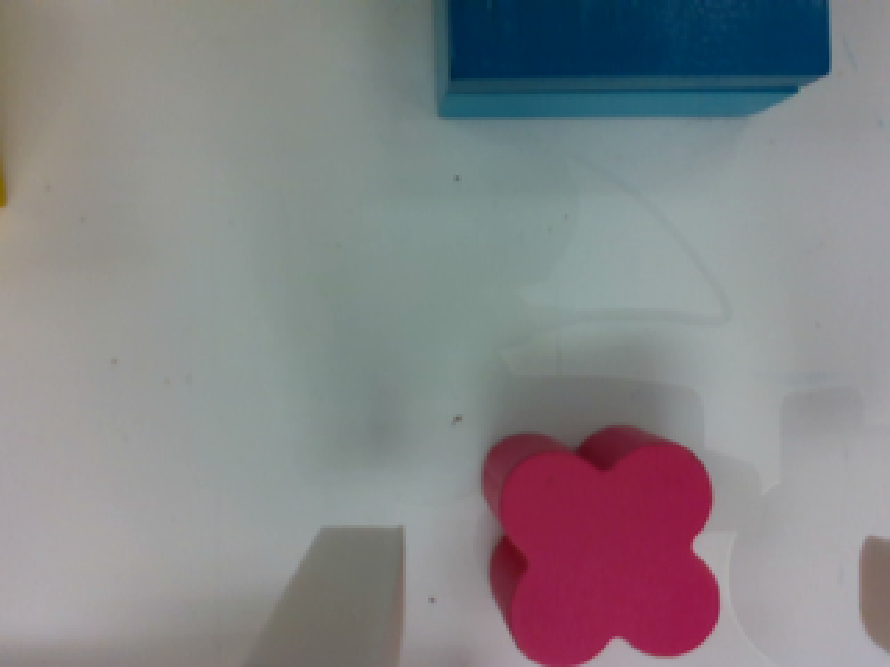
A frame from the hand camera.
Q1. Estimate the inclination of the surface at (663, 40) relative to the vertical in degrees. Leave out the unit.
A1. 86

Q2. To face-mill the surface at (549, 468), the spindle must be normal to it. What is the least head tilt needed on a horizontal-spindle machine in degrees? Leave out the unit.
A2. 88

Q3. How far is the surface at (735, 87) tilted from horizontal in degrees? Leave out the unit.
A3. 87

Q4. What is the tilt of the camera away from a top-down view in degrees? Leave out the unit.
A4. 5

